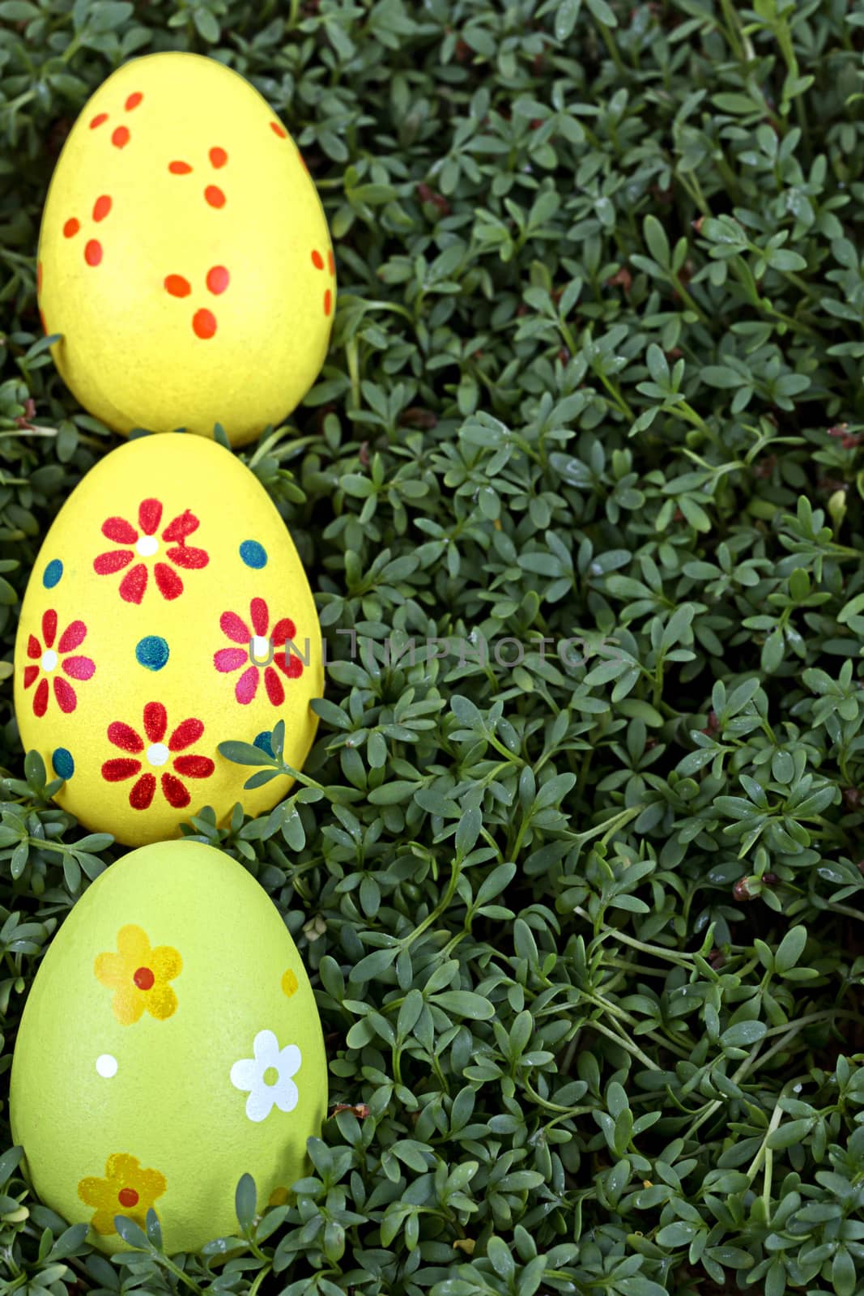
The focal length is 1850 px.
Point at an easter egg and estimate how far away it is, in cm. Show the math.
Position in the image: (166, 1051)
Endpoints: (116, 1250), (193, 841)
Apparent span = sqrt((193 - 116)**2 + (1250 - 841)**2) = 416 px
Physical span ~ 5.7 cm
Depth = focal length * physical span / apparent span = 1850 * 5.7 / 416 = 25.3 cm
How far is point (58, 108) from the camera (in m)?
0.340
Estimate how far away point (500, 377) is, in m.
0.328
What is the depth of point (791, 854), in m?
0.282
